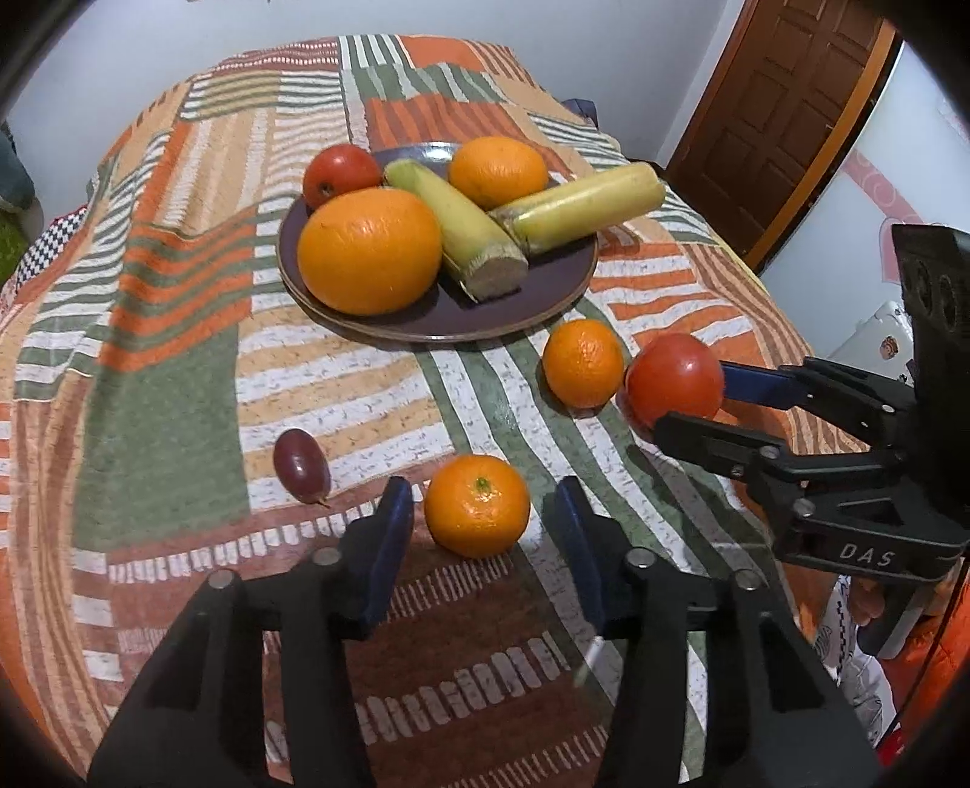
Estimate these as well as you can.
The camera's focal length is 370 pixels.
**If a grasp were aimed at the exact centre of this view, on which side of the grape seen at (302, 464) would the gripper close, right or left?**
Right

**To narrow the gap between the mandarin seen at (478, 505) and the grape seen at (302, 464) by nudging only the grape seen at (302, 464), which side of the grape seen at (302, 464) do you touch, right or left, in the camera's view?**
Left

**If a wiper moved leftward across the whole photo, which would it pass later, the tomato seen at (675, 382) or the mandarin seen at (478, 505)?**
The mandarin

